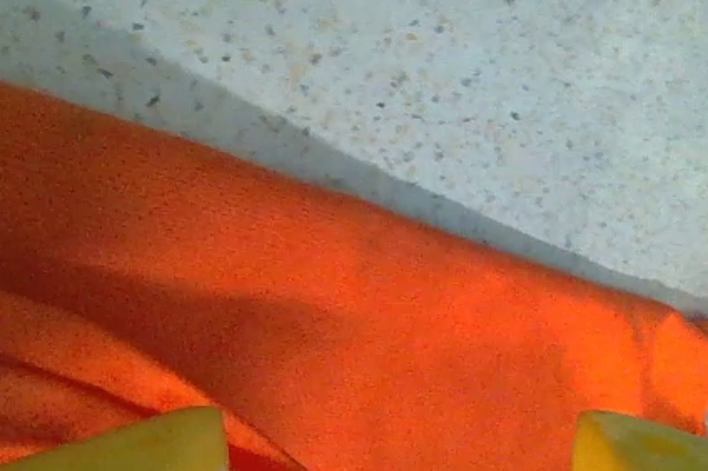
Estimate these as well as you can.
the orange cloth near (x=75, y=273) alignment move from the gripper axis (millimetres): 59 left, 8 up
forward fingertip travel left to the orange cloth (millimetres): 32
